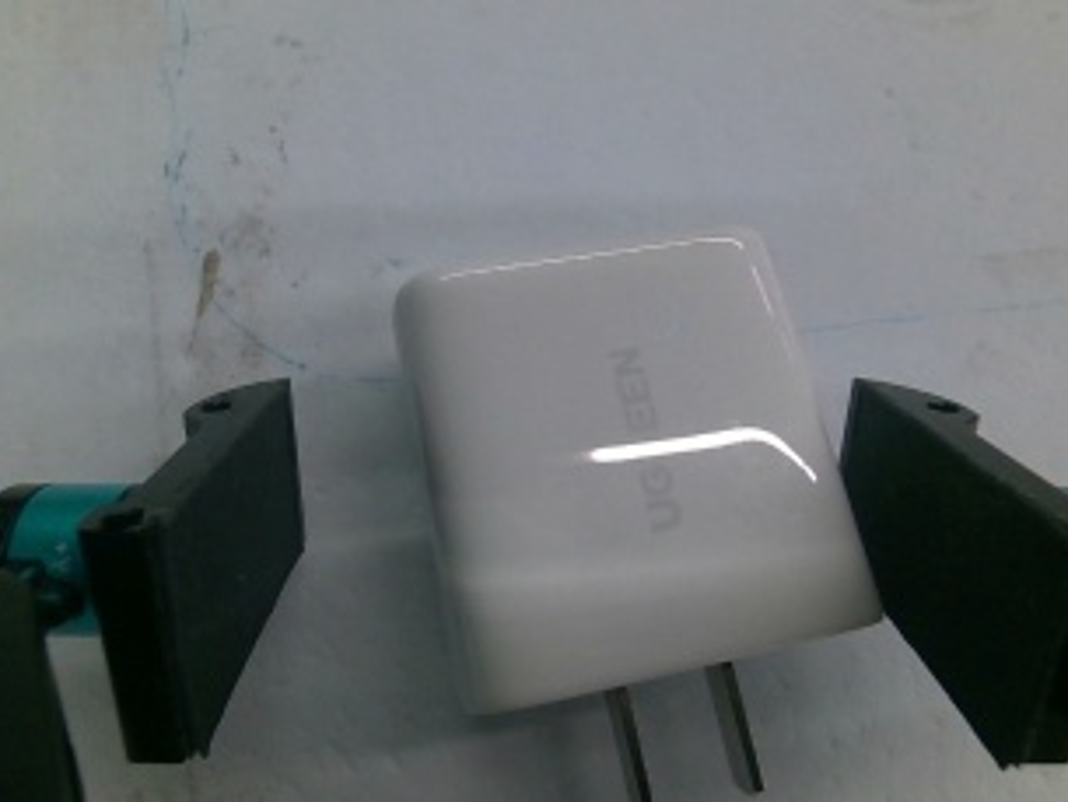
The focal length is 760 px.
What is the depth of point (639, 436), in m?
0.08
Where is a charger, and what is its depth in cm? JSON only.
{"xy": [646, 544], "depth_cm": 8.1}
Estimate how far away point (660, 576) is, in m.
0.08
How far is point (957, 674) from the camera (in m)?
0.07
